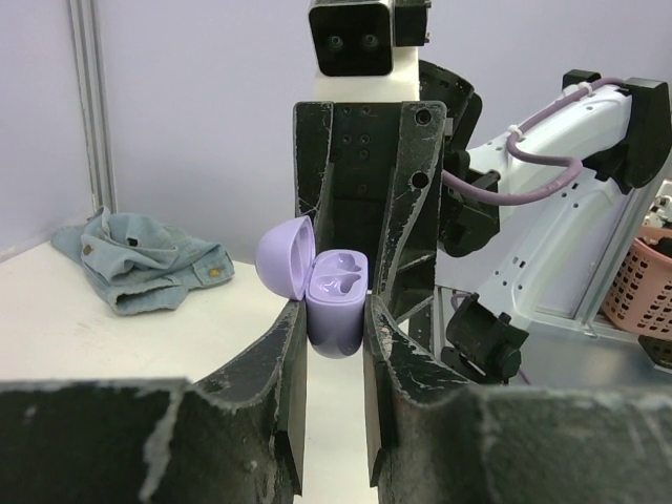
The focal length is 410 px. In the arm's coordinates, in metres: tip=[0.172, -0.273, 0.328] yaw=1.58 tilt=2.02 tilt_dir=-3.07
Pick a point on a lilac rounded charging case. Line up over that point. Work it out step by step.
Lilac rounded charging case: pixel (332, 278)
Where the gripper would land: (335, 304)
Gap right in the picture: about -0.002 m
Gap up in the picture: about -0.001 m
Picture right, in the arm's axes = (cos(yaw), sin(yaw)) = (cos(1.58), sin(1.58)) = (-0.009, 1.000)
Picture up, in the arm's axes = (-sin(yaw), cos(yaw)) = (-1.000, -0.009)
Move = gap right * picture right + gap up * picture up = -0.002 * (-0.009, 1.000) + (-0.001) * (-1.000, -0.009) = (0.001, -0.002) m
Target = tip + move = (0.172, -0.273) + (0.001, -0.002) = (0.173, -0.275) m
Distance to move = sqrt(0.001^2 + (-0.002)^2) = 0.002 m
Lined up already (within 0.02 m)? 0.002 < 0.02, so yes
